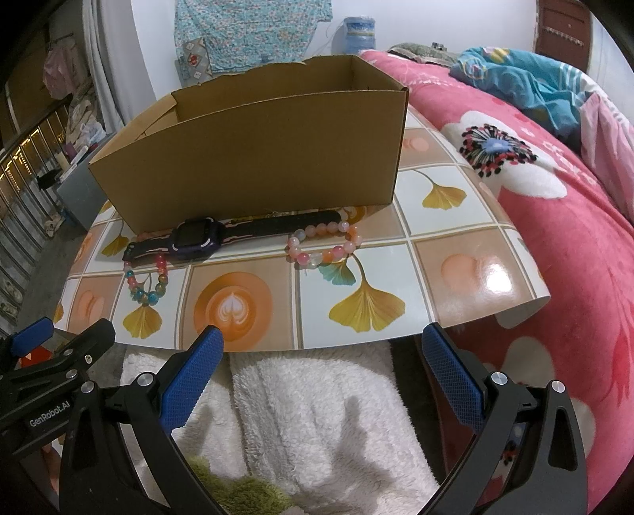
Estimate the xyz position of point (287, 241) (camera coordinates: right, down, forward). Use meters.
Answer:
(-0.029, -0.017, 0.211)

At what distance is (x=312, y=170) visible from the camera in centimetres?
19.4

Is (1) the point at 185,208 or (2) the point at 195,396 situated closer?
(2) the point at 195,396

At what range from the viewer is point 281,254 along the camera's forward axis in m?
0.20

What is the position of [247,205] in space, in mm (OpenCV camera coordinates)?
(-71, -54, 222)

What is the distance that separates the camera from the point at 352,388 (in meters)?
0.15

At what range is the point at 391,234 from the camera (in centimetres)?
20.5

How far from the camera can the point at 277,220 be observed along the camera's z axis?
0.726 ft

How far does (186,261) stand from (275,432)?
168 mm

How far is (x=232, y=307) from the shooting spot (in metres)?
0.18

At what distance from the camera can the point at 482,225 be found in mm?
198

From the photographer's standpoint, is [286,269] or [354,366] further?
[286,269]

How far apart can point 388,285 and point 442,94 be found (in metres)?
0.45

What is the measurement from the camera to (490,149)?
251 mm

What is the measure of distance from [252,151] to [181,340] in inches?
6.27

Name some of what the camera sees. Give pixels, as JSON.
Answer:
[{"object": "pink bracelet", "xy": [325, 246]}]

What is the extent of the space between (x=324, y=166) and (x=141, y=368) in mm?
234

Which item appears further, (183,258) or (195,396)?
(183,258)
